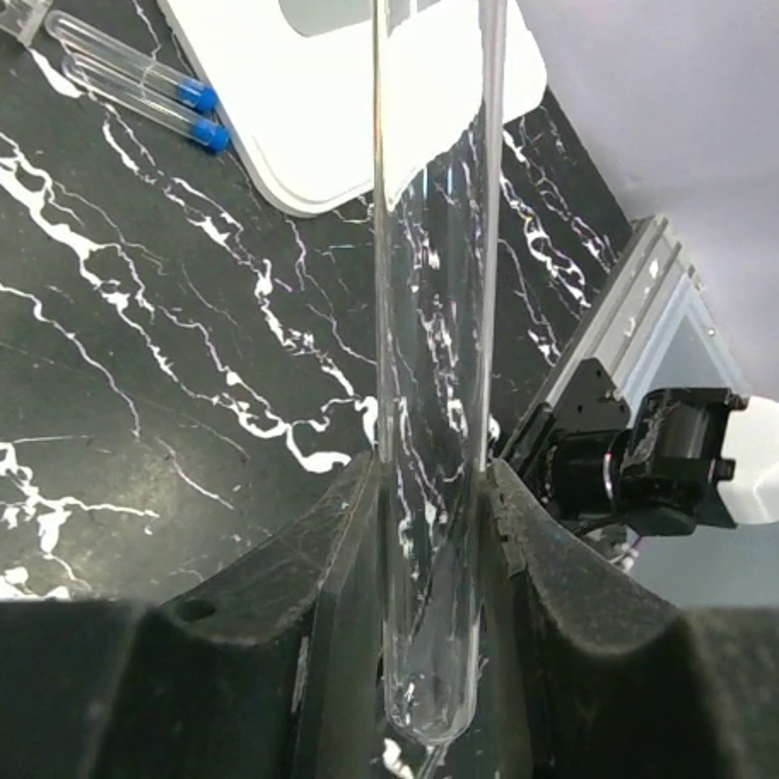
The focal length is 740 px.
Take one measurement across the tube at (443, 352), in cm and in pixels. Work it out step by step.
Physical size ≈ 1.6 cm
Endpoints: (378, 352), (489, 352)
Size in pixels = 489 - 378 = 111 px
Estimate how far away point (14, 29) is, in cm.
33.6
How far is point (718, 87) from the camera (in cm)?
58.2
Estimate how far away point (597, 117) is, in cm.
63.8
